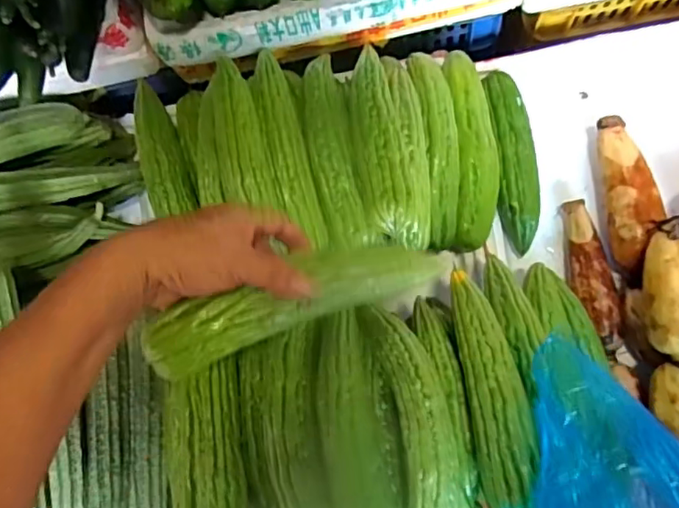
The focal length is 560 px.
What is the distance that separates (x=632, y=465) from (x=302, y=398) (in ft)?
1.028

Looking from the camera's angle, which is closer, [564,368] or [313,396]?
[564,368]

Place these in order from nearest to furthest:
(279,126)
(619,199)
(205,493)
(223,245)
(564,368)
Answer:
(223,245) < (564,368) < (205,493) < (279,126) < (619,199)

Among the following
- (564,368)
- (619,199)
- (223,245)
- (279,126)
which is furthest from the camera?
(619,199)

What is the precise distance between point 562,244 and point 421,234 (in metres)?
0.246

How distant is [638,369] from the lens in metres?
0.730

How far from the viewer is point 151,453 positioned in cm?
72.3

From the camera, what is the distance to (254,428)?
0.605 metres

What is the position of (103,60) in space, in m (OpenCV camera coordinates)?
(-0.290, -0.236, 0.744)

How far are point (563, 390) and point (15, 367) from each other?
0.418 meters

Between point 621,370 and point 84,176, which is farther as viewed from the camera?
point 84,176

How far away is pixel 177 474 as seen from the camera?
2.015 feet

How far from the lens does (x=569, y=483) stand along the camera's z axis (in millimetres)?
461

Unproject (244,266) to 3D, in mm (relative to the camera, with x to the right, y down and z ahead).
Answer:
(-66, 10, 404)

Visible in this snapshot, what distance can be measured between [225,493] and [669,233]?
58.9 centimetres

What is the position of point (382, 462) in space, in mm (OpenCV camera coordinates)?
(45, 213, 554)

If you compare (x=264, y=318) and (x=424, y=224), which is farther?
(x=424, y=224)

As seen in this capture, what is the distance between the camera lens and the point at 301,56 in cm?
73.4

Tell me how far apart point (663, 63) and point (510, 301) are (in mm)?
436

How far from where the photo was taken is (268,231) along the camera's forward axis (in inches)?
17.90

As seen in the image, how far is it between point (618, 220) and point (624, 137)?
113 millimetres

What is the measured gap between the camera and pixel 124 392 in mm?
733

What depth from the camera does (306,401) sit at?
57.6cm
